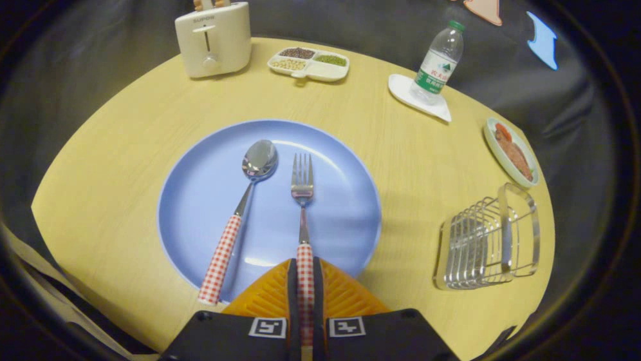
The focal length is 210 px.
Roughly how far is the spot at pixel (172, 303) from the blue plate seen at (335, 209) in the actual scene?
20.8 centimetres
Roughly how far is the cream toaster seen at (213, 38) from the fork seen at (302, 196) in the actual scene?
34.5 centimetres
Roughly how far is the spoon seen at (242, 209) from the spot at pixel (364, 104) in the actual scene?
28.2 centimetres
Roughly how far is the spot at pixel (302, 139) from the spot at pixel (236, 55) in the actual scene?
25.7 centimetres
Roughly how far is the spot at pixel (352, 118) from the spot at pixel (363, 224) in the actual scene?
19.3 centimetres
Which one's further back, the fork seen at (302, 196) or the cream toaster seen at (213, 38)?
The cream toaster
